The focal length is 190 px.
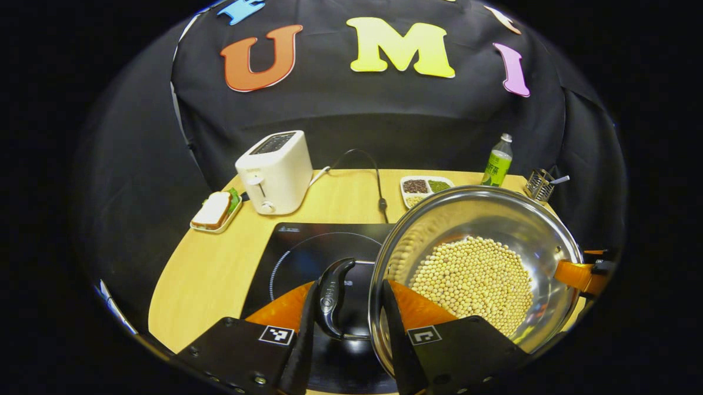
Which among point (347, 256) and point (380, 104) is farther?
point (380, 104)

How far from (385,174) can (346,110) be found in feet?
0.87

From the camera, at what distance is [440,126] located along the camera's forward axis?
556mm

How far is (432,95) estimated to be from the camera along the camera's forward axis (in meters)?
0.49

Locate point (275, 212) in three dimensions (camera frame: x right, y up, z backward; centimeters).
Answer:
(-18.3, -4.0, -42.3)

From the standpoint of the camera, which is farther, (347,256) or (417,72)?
(417,72)

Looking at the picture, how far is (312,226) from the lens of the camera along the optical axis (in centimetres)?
33.9

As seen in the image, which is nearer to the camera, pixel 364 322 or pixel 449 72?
pixel 364 322

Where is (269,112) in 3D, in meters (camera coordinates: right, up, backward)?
(-0.279, 0.330, -0.537)

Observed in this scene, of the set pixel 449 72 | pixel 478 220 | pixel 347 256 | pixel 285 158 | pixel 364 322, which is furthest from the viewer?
pixel 449 72

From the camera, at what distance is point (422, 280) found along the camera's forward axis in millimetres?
182

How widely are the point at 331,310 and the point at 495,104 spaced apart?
80.6 centimetres

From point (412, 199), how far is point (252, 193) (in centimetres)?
38.1

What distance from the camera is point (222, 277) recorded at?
279 millimetres

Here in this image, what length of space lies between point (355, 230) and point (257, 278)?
0.633 feet

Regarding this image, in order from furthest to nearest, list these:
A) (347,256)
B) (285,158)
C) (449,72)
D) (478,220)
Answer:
1. (449,72)
2. (285,158)
3. (347,256)
4. (478,220)

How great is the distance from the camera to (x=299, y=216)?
437 millimetres

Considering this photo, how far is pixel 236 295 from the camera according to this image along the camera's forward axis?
250 mm

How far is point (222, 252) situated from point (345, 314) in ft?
1.03

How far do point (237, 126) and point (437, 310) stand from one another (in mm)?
763

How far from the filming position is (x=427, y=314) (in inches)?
3.20

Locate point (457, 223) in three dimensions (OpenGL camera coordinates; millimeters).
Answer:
(135, -36, -209)

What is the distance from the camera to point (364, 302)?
211 millimetres
